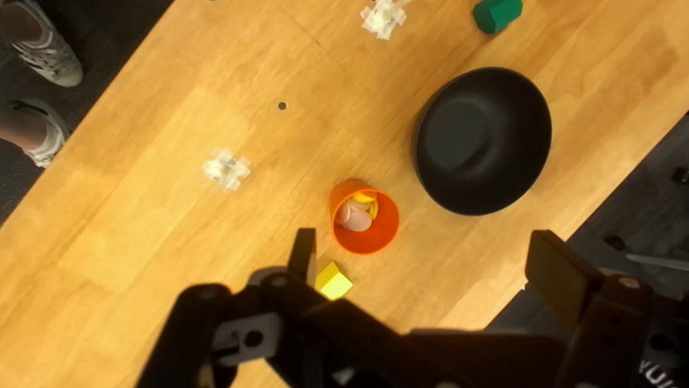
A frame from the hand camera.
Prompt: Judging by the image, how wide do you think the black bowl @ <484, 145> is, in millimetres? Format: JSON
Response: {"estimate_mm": 170}

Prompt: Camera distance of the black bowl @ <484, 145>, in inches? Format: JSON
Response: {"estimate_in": 20.4}

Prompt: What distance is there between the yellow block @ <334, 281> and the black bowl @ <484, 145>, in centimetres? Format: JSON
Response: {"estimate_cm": 26.5}

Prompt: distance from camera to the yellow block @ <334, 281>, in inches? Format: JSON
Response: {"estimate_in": 20.1}

